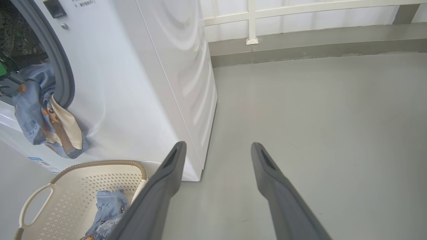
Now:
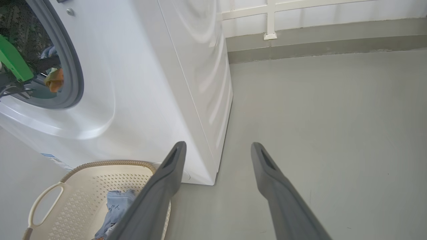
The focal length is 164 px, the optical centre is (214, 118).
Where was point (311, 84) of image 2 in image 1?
[289, 86]
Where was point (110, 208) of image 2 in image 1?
[100, 207]
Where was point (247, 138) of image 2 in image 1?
[233, 137]
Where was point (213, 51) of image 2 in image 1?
[196, 57]
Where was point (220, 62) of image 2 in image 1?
[203, 66]
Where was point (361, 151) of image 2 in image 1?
[330, 145]
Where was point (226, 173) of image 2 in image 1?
[210, 169]
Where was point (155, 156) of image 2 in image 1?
[143, 154]
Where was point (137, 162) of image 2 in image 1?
[126, 162]
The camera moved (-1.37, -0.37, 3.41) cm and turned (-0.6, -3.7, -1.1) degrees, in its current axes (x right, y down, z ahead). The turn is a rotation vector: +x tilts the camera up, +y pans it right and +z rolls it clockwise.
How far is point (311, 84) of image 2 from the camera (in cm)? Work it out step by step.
In image 1: (289, 86)
Lens distortion: small
Corrected for the turn = (289, 86) rotated by (0.6, 3.7, 1.1) degrees = (303, 85)
Parallax in x = 303 - 311 = -8 px, too small to triangulate
Estimated depth: about 61.4 cm
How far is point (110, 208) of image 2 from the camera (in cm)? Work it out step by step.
In image 1: (100, 207)
Lens distortion: small
Corrected for the turn = (100, 207) rotated by (0.6, 3.7, 1.1) degrees = (114, 199)
Parallax in y = 199 - 208 = -9 px, too small to triangulate
Estimated depth: about 38.1 cm
